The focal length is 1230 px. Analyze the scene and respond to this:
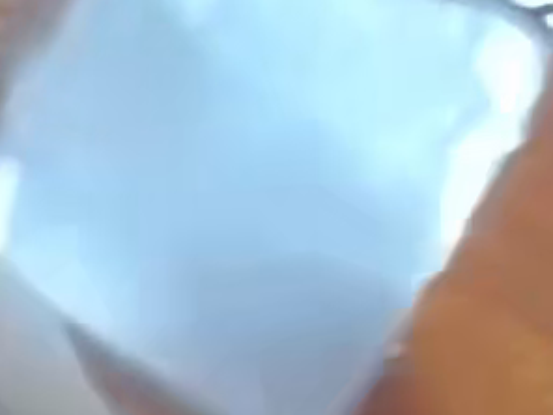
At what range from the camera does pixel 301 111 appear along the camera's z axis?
51.0 cm

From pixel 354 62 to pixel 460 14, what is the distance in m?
0.052

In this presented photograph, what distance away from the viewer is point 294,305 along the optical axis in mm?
497

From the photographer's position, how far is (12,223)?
0.516m

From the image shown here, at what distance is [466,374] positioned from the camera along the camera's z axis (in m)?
0.500

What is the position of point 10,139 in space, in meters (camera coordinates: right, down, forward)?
(-0.115, -0.029, 0.529)

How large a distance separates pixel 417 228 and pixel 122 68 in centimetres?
14.0

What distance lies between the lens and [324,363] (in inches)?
19.43

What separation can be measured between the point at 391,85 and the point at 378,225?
0.060 metres

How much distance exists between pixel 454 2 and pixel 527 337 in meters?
0.145

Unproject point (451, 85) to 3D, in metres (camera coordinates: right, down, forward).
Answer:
(0.072, -0.051, 0.516)

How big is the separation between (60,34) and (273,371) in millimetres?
170

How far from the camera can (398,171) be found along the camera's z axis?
1.650 ft

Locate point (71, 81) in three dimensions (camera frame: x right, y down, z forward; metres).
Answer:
(-0.087, -0.053, 0.521)

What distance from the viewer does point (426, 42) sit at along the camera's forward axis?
1.716 ft

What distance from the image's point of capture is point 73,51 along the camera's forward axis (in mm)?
523

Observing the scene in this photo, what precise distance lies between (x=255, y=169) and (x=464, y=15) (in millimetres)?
112

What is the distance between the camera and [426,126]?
0.509 m
